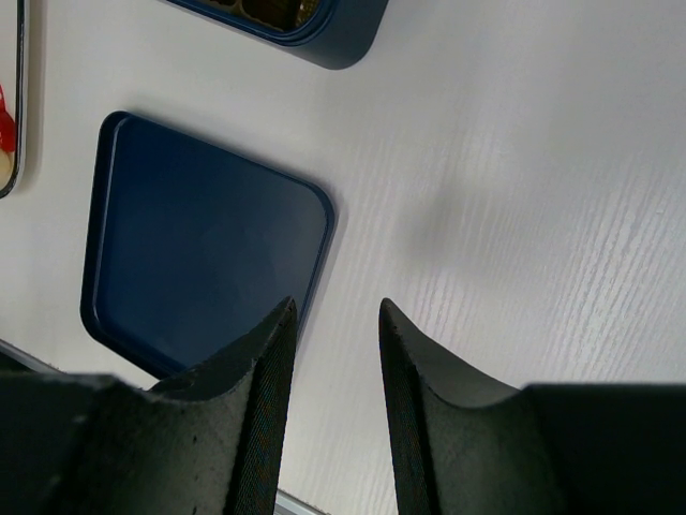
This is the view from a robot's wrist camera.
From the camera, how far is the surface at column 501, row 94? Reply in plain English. From where the picture was taken, the surface at column 501, row 94 is about 20.4 cm away.
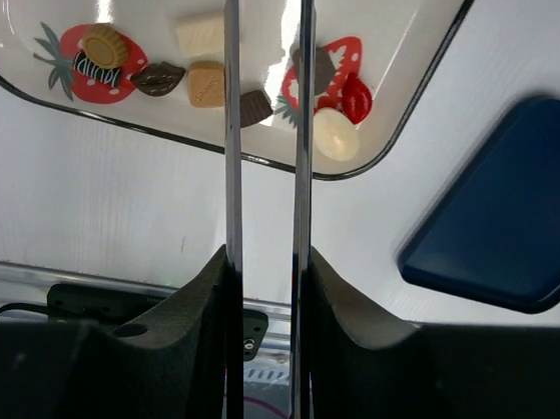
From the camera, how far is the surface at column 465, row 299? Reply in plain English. From where the picture was taken, the surface at column 465, row 299 is about 39.7 cm away.
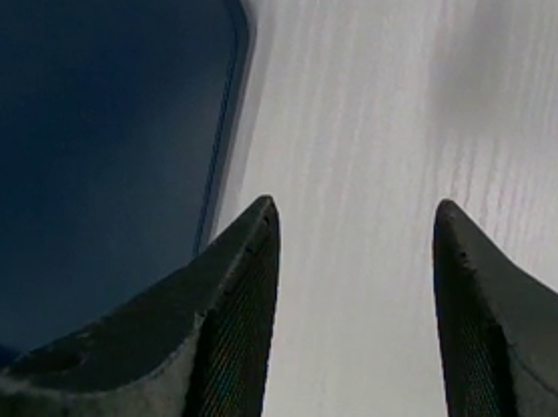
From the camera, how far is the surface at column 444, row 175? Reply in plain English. From where the picture was taken, the surface at column 444, row 175 is about 24.1 cm away.
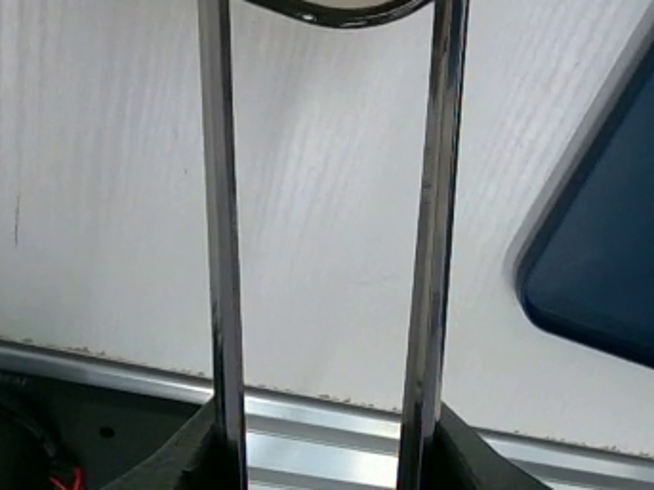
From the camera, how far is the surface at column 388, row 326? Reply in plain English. From where the picture was taken, the surface at column 388, row 326 is about 30.5 cm away.
